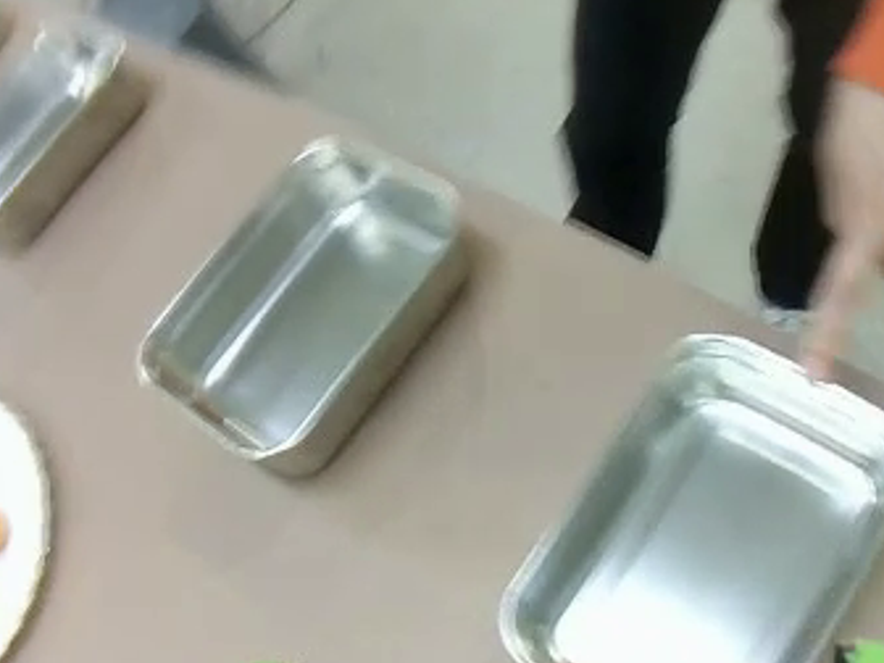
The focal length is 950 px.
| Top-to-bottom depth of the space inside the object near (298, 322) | 5 centimetres |
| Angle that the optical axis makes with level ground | 57 deg |
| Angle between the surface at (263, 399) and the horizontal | 1 deg |
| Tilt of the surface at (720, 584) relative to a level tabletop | 1 deg |
